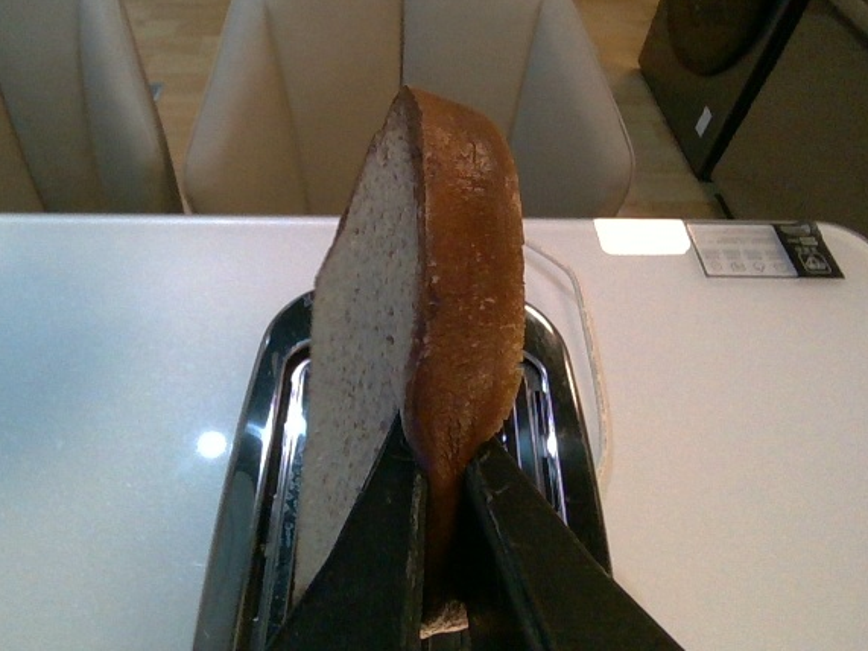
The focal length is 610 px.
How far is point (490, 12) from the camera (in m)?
0.67
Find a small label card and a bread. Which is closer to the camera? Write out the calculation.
Small label card: at (733, 248), depth ≈ 58.8 cm
Bread: at (415, 335), depth ≈ 8.4 cm
Depths: 8.4 < 58.8
Answer: bread
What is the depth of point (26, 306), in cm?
54.0
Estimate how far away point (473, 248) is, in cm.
8.8
